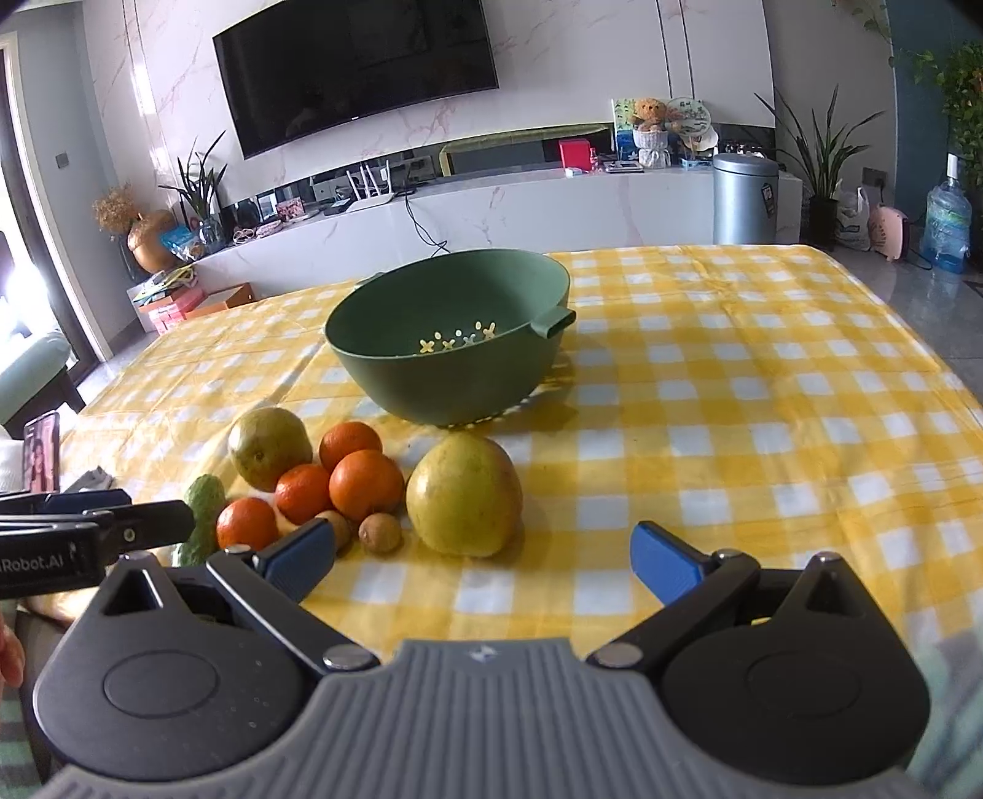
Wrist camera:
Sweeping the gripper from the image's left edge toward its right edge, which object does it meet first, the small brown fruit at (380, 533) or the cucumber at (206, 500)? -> The cucumber
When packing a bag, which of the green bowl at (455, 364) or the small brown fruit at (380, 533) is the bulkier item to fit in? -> The green bowl
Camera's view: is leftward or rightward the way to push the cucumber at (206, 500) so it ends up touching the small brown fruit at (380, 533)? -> Rightward
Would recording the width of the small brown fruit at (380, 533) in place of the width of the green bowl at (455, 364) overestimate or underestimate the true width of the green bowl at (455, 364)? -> Underestimate
